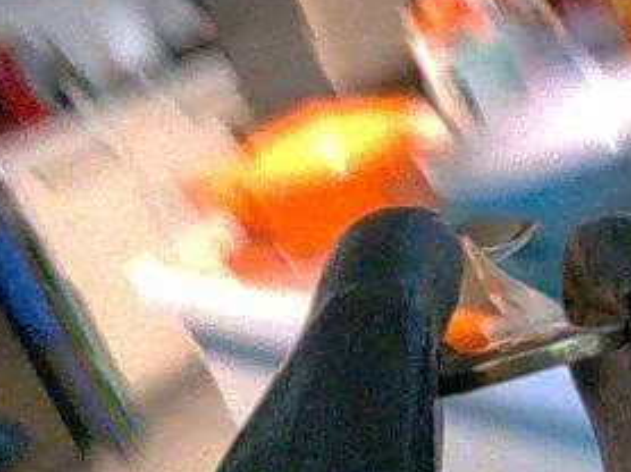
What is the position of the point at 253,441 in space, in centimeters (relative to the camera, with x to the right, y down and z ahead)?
(-0.4, 1.5, 6.8)

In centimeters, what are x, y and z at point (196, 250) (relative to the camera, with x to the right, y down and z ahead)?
(-9.4, 1.1, 76.7)

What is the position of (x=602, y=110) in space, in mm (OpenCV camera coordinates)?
(170, -74, 528)

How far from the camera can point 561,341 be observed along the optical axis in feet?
0.281

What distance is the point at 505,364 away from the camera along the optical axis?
0.086 metres

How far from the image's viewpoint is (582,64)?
2.014ft

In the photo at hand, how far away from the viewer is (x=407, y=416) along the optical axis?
6.5 cm

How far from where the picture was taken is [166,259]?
0.774m

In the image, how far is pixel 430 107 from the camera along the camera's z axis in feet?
2.346

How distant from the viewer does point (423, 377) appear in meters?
0.069

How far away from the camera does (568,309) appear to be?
9.8 cm

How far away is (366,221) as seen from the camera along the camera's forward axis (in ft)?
0.314
